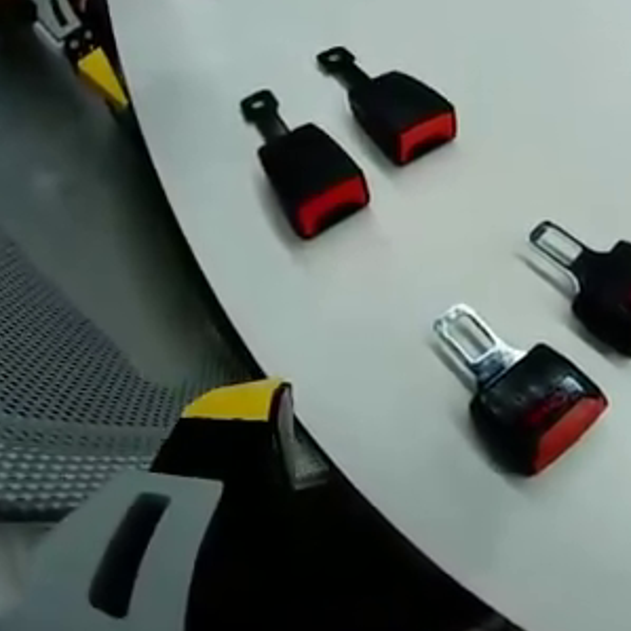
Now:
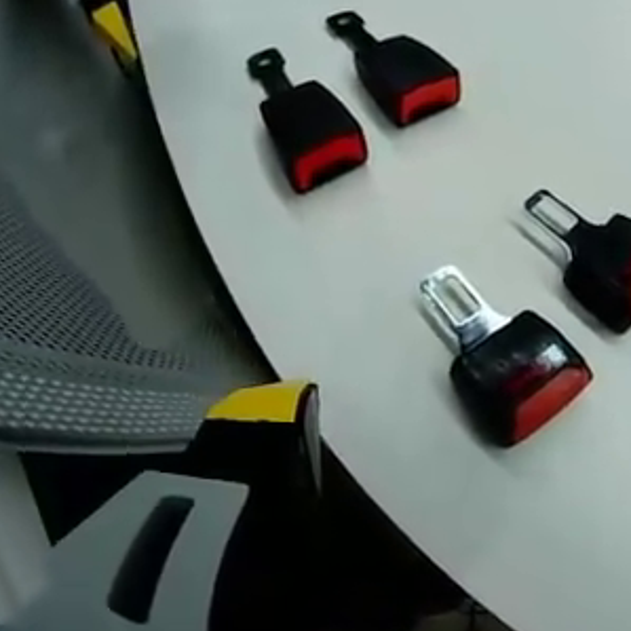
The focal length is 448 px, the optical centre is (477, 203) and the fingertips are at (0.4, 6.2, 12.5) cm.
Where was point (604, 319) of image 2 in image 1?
[615, 345]
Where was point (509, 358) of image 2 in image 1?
[526, 392]
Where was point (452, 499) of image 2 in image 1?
[475, 523]
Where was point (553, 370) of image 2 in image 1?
[570, 400]
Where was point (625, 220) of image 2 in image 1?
[629, 246]
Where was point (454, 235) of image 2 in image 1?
[462, 271]
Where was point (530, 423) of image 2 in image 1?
[551, 452]
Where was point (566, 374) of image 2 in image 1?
[583, 403]
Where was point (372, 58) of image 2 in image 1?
[366, 96]
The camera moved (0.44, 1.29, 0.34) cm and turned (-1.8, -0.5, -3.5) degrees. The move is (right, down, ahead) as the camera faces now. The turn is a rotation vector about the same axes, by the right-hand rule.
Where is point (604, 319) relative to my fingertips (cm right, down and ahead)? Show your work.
Same point in image 1: (615, 345)
Lens distortion: too large to triangulate
Depth ≈ 22.6 cm
Right of the camera ≈ 6.8 cm
Down from the camera ≈ 6.2 cm
Offset = (right, down, depth) − fingertips = (6.8, 6.2, 22.6) − (0.4, 6.2, 12.5) = (6.4, 0.0, 10.1) cm
Between the fingers? no
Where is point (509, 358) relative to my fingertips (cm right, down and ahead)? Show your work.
Same point in image 1: (526, 392)
Lens distortion: too large to triangulate
Depth ≈ 19.1 cm
Right of the camera ≈ 1.4 cm
Down from the camera ≈ 6.9 cm
Offset = (right, down, depth) − fingertips = (1.4, 6.9, 19.1) − (0.4, 6.2, 12.5) = (1.0, 0.7, 6.6) cm
Between the fingers? no
